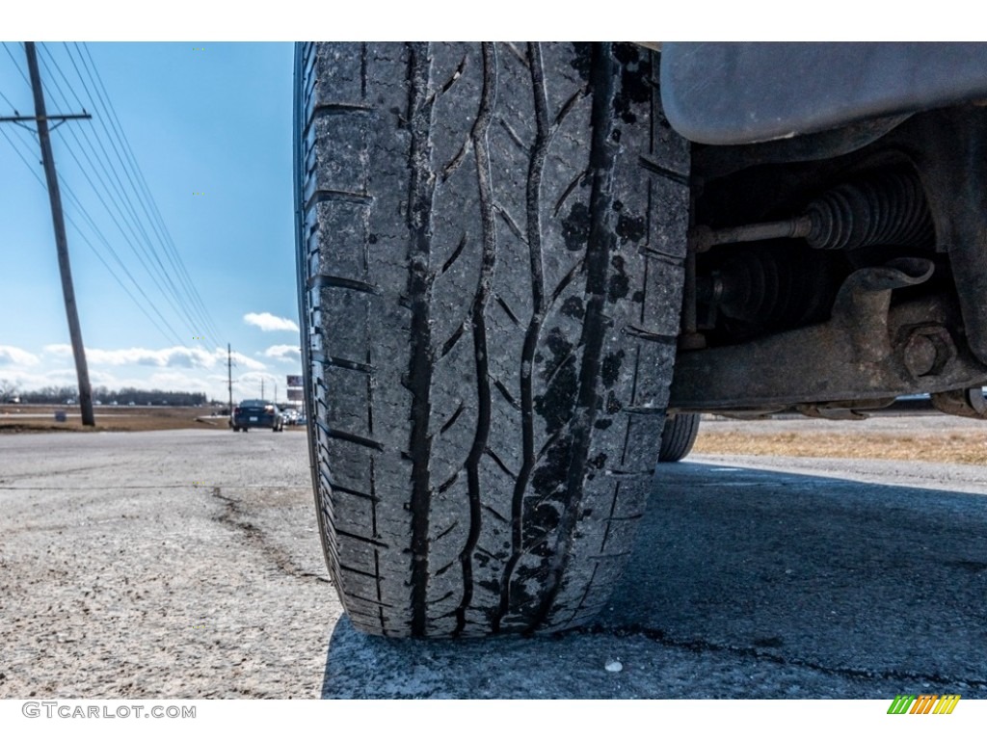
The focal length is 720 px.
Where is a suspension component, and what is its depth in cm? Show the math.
Pixel: (845, 217)
Endpoints: (689, 243), (926, 207)
Size in pixels = sqrt((926 - 689)**2 + (243 - 207)**2) = 240 px
Physical size ~ 20.9 cm
Distance from the camera = focal length * physical size / size in pixels = 720 * 20.9 / 240 = 62.7 cm
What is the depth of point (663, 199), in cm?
50.5
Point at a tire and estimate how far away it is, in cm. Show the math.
Pixel: (483, 325)
Endpoints: (478, 630), (488, 48)
Size in pixels = sqrt((488 - 478)**2 + (630 - 48)**2) = 582 px
Physical size ~ 40.1 cm
Distance from the camera = focal length * physical size / size in pixels = 720 * 40.1 / 582 = 49.6 cm
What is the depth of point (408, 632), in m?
0.59
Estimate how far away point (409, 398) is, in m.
0.49
